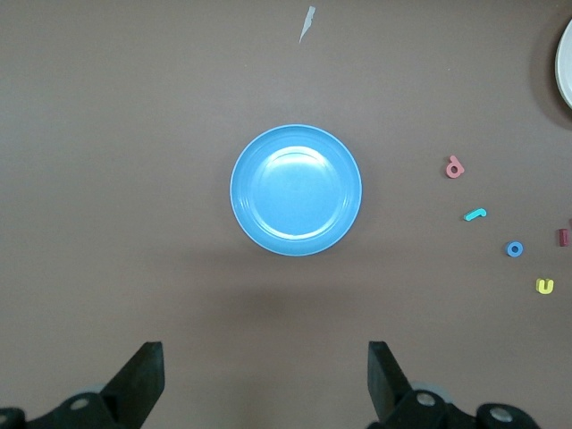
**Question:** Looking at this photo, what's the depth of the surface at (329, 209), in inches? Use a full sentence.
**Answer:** The z-distance from the camera to the surface at (329, 209) is 21 inches.

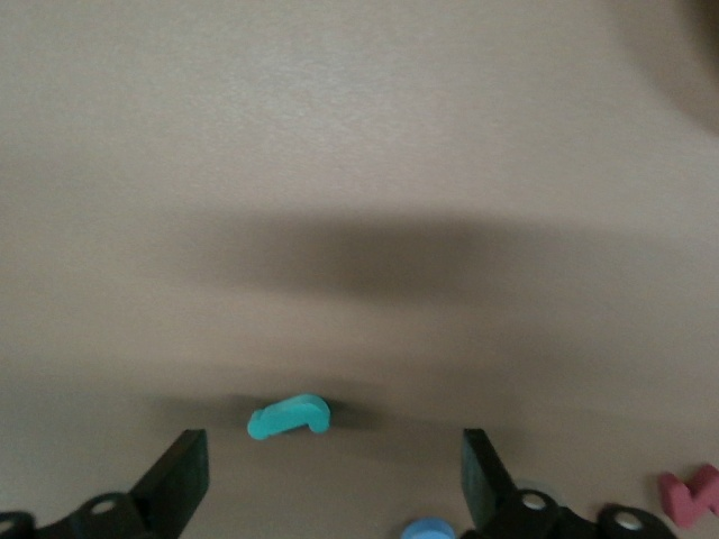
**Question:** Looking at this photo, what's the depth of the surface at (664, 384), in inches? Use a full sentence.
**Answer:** The z-distance from the camera to the surface at (664, 384) is 7 inches.

